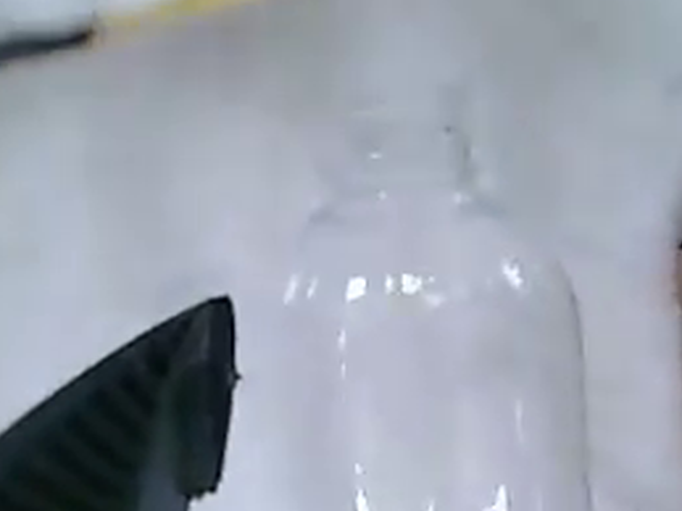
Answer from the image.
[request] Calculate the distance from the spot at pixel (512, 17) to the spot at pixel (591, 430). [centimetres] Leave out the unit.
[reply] 6.7
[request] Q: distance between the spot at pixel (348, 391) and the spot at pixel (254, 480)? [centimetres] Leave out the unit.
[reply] 2.0
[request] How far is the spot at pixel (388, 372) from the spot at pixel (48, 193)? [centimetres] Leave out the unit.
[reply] 5.7
